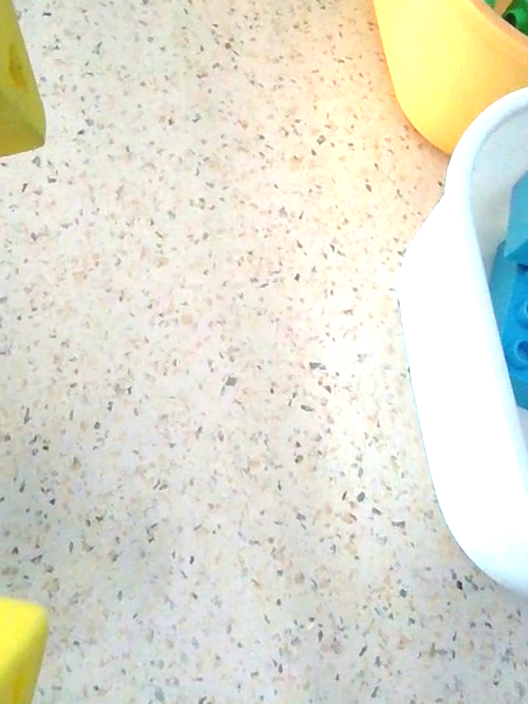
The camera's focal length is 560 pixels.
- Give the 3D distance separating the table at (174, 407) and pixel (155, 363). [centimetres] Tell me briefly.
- Roughly 1.7 centimetres.
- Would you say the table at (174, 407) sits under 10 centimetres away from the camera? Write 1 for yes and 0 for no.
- 0
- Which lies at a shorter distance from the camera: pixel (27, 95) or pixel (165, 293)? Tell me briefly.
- Pixel (27, 95).
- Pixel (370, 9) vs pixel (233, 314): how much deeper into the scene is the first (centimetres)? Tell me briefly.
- The gap is 6.2 centimetres.
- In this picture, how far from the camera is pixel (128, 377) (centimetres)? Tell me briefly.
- About 18.8 centimetres from the camera.
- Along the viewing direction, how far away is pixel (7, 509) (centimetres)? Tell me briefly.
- The depth is 16.7 centimetres.
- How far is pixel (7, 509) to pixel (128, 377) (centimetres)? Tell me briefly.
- I'd say 5.6 centimetres.
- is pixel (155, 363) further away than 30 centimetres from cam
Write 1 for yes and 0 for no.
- 0
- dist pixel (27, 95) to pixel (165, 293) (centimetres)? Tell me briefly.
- Just about 12.1 centimetres.
